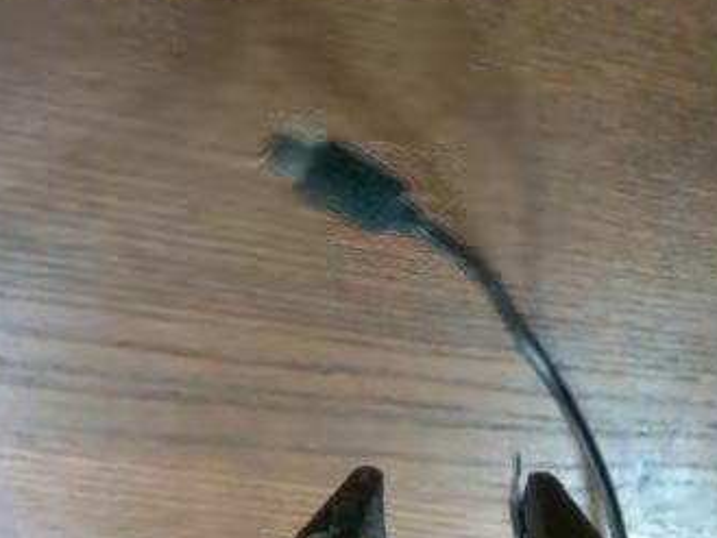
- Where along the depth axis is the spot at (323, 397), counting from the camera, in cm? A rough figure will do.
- 16 cm
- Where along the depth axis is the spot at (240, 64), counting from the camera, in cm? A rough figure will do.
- 13 cm
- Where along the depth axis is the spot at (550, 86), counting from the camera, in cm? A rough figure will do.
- 13 cm
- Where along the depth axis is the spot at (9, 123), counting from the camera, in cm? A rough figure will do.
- 14 cm
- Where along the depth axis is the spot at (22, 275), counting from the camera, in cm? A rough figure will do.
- 15 cm
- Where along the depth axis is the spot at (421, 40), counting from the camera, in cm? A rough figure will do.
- 13 cm
